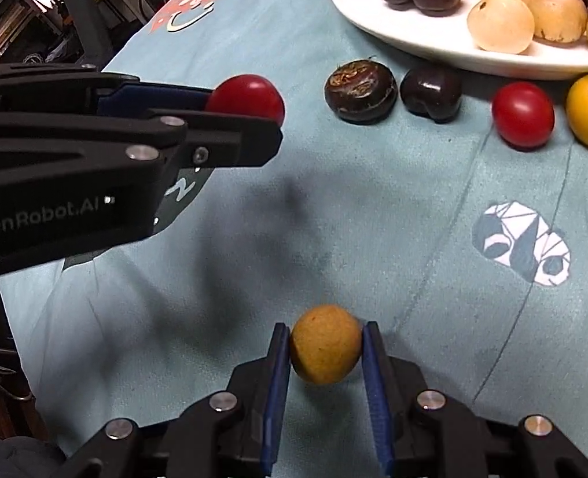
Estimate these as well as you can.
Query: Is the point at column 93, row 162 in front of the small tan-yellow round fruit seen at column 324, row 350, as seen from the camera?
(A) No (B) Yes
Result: B
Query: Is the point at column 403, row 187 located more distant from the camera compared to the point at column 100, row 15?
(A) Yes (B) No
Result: B
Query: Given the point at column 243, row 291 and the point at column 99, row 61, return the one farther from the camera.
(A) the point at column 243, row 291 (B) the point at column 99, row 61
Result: B
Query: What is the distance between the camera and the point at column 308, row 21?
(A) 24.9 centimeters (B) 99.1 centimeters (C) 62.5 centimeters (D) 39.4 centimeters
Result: A
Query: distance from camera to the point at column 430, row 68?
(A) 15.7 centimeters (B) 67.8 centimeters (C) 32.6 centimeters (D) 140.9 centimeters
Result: A
